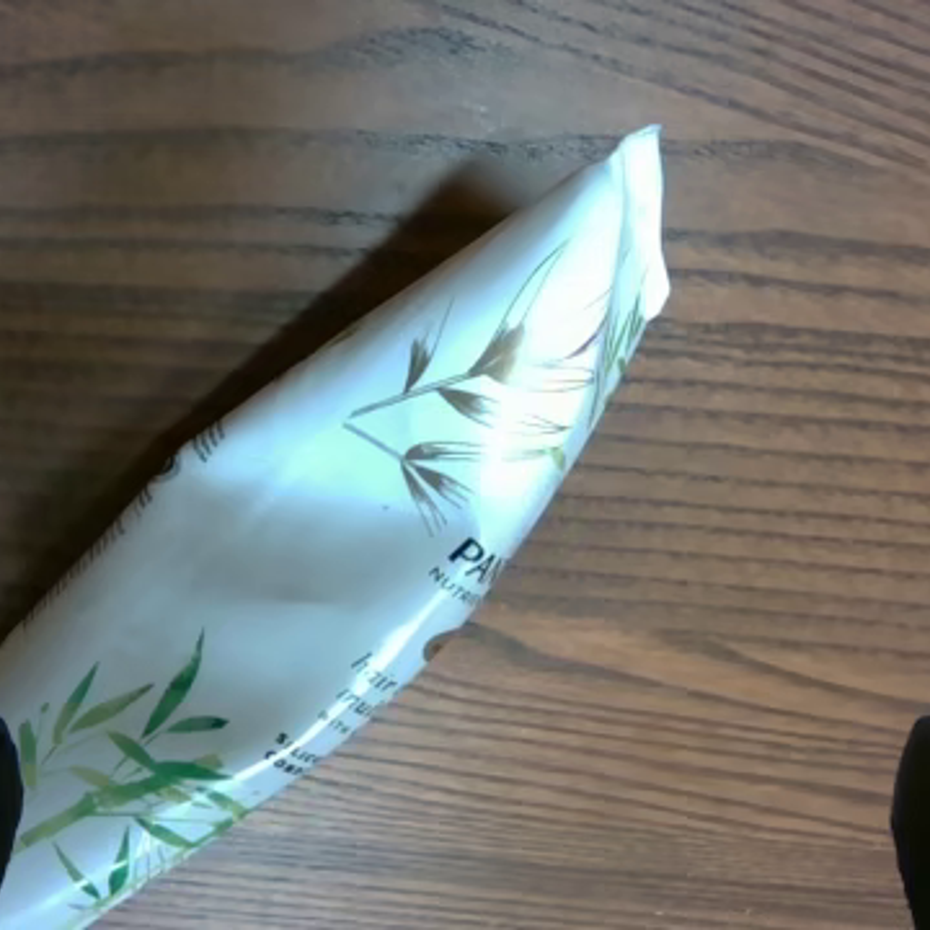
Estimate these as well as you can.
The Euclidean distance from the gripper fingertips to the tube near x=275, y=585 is 6.1 centimetres.
